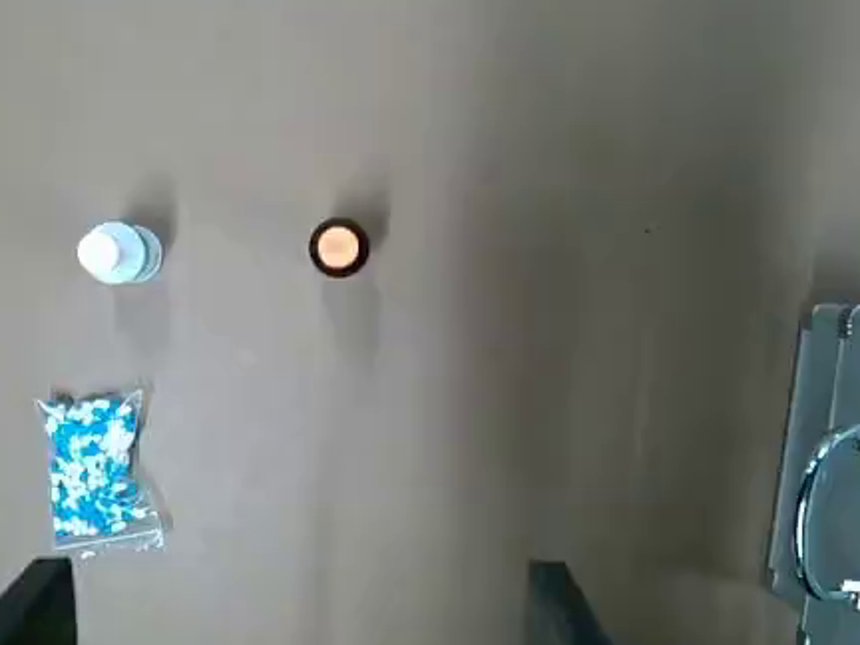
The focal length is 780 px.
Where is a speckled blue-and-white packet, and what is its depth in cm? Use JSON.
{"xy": [100, 502], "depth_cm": 65.0}
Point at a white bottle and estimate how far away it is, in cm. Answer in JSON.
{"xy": [118, 253], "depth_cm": 55.1}
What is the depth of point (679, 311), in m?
0.643
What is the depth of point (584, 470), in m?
0.654
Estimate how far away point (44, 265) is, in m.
0.643
